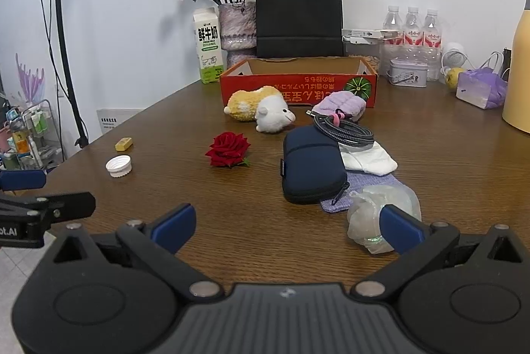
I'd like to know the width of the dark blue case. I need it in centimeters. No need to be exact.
about 7 centimetres
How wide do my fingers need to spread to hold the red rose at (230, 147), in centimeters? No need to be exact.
about 5 centimetres
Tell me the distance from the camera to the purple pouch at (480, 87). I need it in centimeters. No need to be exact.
about 55 centimetres
